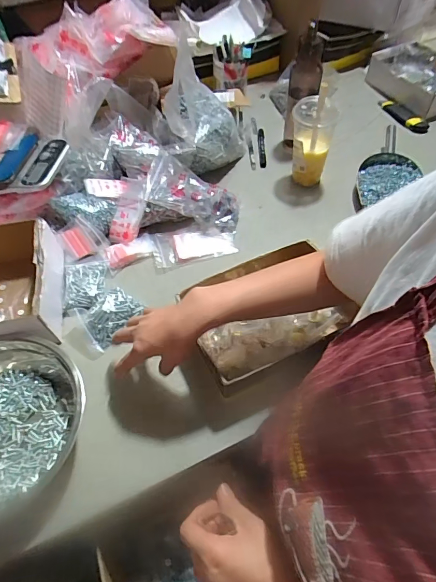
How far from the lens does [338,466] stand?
300 millimetres

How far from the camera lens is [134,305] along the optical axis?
655 millimetres

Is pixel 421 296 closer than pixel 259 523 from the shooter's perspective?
Yes

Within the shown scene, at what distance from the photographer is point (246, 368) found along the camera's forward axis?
1.832ft

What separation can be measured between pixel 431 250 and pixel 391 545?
0.199m

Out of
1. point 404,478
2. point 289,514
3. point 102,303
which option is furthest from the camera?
point 102,303

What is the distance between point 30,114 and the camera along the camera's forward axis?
78.1 centimetres

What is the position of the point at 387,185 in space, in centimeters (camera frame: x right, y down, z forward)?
(34.6, -21.5, 78.3)

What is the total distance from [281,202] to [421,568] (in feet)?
2.241

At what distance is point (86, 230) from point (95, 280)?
0.368 feet

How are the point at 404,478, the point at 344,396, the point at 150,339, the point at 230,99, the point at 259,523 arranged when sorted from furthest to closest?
the point at 230,99, the point at 150,339, the point at 259,523, the point at 344,396, the point at 404,478

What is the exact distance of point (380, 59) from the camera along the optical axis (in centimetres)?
102.7

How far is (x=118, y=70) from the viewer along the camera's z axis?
81.8 cm

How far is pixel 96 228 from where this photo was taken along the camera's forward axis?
738 millimetres

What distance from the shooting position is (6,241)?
663 millimetres

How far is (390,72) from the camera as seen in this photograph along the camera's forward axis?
101.8 cm

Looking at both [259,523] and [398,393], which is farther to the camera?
[259,523]

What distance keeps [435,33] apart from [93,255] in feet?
4.066

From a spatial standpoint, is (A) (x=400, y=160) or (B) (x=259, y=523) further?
(A) (x=400, y=160)

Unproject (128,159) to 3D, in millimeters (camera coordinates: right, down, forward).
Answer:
(-185, -271, 791)

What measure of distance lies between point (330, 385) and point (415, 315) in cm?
8.7

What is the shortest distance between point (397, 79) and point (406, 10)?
0.537ft

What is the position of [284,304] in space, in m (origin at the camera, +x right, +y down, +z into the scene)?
(0.085, 0.017, 0.491)
